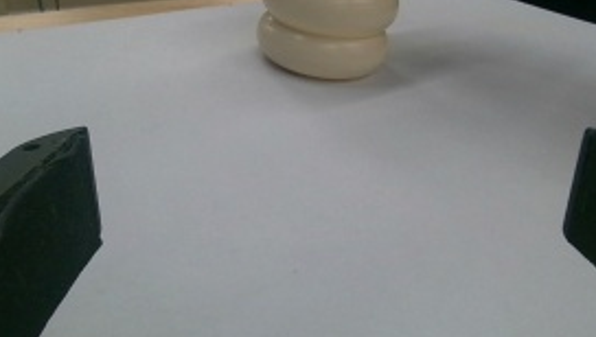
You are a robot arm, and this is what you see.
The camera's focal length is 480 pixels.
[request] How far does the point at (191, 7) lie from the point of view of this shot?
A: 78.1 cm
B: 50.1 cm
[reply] B
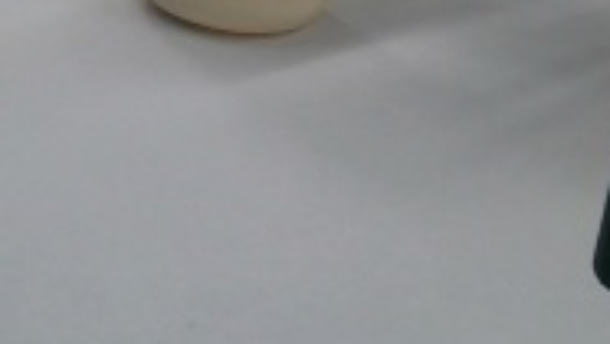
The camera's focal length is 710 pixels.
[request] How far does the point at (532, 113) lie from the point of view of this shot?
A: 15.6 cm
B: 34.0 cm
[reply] B
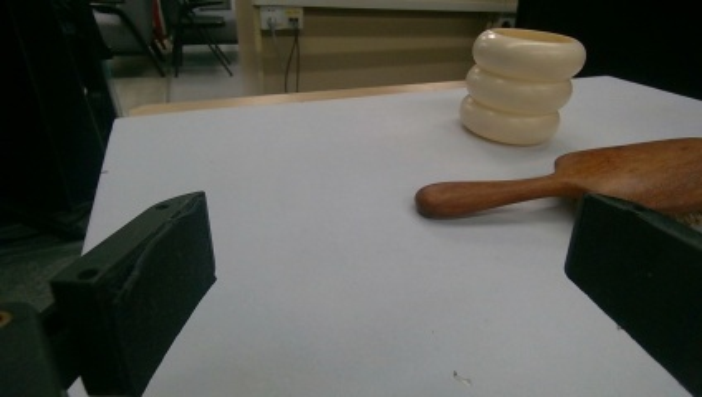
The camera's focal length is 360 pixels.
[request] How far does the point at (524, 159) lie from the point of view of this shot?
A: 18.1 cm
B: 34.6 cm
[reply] B
